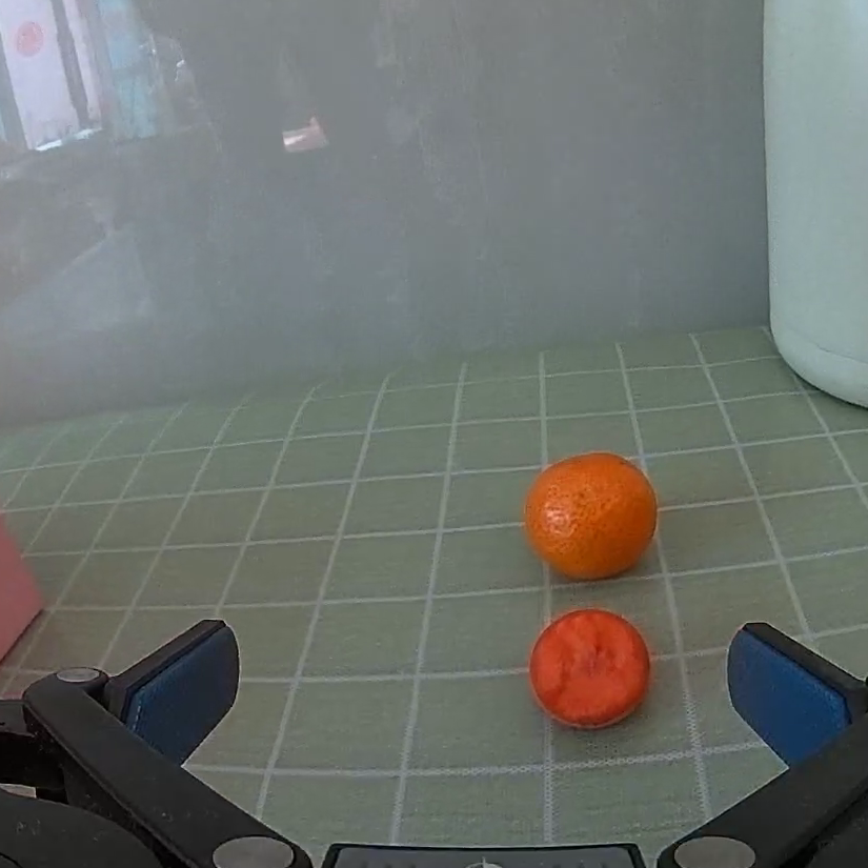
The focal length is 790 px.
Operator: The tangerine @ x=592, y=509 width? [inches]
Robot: Approximately 1.6 inches.
